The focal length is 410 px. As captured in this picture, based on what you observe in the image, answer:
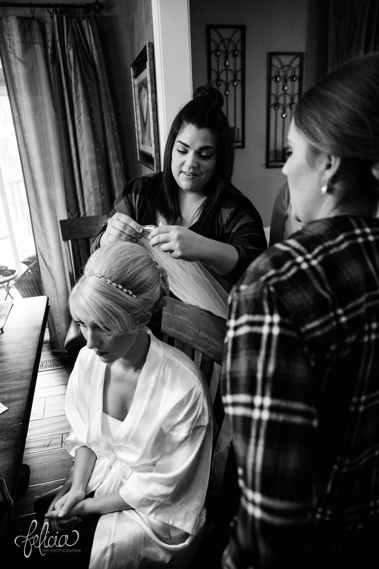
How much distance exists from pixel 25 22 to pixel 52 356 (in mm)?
2354

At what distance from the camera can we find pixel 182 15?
6.02ft

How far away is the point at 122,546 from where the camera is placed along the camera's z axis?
1032 mm

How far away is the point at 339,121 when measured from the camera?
511 mm

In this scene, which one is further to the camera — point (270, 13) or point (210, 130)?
point (270, 13)

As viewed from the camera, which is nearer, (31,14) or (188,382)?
(188,382)

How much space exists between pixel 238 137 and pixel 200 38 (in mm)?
712

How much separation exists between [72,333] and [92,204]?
143 centimetres

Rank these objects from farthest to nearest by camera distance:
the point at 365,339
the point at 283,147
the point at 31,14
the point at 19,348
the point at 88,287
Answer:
1. the point at 283,147
2. the point at 31,14
3. the point at 19,348
4. the point at 88,287
5. the point at 365,339

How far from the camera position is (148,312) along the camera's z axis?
43.9 inches

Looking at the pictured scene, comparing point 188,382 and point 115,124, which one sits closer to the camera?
point 188,382

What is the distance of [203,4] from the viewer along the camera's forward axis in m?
2.74

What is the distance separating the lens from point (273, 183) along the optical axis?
328 cm

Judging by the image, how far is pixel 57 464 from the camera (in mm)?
2082

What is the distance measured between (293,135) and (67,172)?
2717 millimetres

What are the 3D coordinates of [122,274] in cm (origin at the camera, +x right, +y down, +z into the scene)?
(-17, -3, 105)

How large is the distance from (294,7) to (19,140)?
2.20m

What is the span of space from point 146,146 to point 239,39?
1.16 m

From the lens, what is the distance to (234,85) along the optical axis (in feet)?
9.59

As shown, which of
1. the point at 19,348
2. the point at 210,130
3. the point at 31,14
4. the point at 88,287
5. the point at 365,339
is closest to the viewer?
the point at 365,339

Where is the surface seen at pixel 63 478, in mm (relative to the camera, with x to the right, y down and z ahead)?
(-620, 951, 1995)

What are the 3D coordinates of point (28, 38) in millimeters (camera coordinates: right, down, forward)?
(-1074, -1637, 2703)

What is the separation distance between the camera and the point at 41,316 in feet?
6.47
